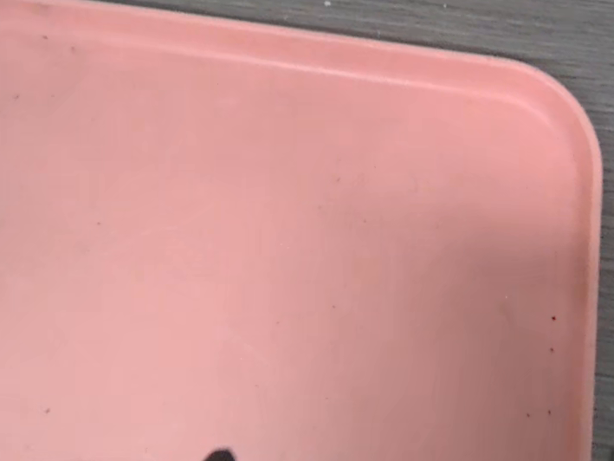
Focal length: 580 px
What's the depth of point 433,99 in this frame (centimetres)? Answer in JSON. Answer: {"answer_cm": 19.3}
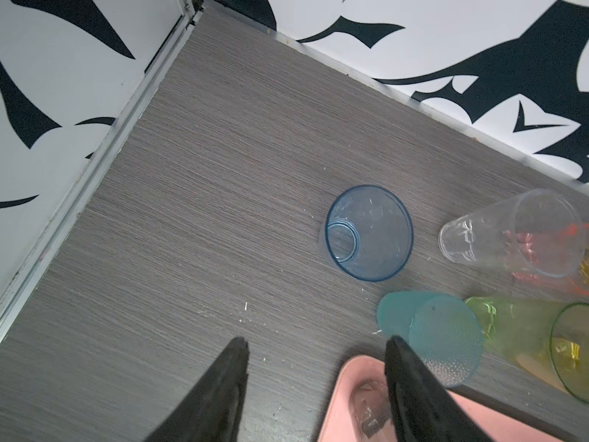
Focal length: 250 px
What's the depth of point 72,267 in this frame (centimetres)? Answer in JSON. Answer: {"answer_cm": 34.4}
